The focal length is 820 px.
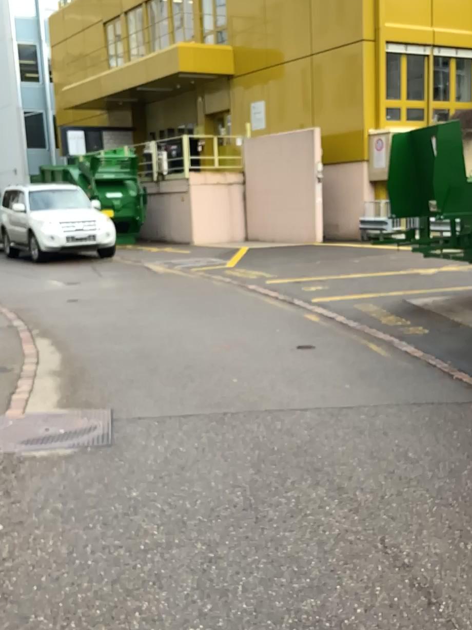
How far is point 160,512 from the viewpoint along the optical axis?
3.92 m

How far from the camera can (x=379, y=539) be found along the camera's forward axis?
359 centimetres

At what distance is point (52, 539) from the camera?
3653 millimetres

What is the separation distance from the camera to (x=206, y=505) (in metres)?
3.98

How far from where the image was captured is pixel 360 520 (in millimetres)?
3794

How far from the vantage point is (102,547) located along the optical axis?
140 inches

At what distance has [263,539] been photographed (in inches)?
142
